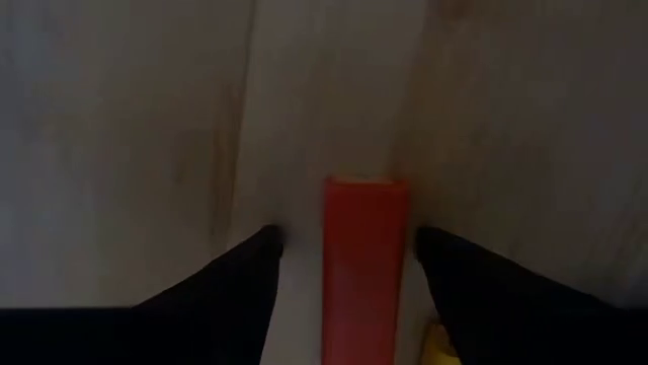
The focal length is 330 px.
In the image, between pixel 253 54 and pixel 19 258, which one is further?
pixel 19 258

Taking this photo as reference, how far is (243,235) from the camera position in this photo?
0.10m

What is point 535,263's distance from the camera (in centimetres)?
10.0

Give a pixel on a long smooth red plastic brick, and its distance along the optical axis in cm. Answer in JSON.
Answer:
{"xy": [366, 266], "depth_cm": 8.7}

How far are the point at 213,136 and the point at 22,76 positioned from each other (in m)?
0.05

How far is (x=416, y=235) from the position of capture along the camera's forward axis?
0.322 ft

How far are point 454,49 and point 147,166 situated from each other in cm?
9.0

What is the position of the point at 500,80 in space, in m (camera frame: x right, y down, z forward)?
(0.045, -0.027, 0.084)

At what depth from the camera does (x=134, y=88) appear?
0.09m

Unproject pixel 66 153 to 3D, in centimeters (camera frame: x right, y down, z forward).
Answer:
(-7.5, -0.9, 9.4)

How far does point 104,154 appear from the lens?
0.307 ft

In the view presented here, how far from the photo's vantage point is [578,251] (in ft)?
0.32

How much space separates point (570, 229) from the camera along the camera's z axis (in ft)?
0.32

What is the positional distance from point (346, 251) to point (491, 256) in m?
0.04

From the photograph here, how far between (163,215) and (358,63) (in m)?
0.07

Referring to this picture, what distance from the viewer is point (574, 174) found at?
9.1cm
